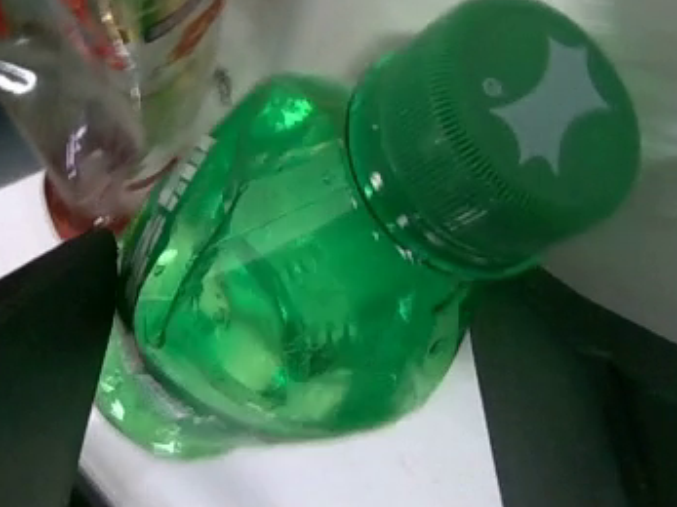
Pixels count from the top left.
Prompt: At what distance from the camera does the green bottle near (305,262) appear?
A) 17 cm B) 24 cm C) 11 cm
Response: C

